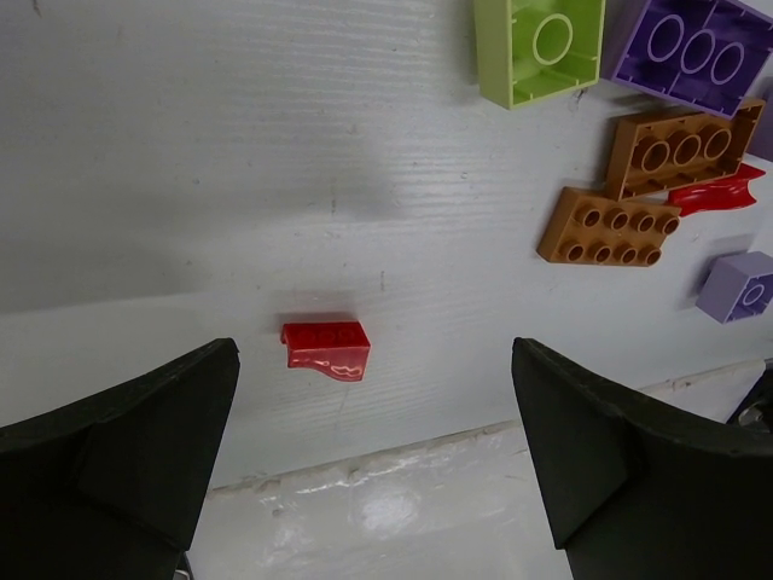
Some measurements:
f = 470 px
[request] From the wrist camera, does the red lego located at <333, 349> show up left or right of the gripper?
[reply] left
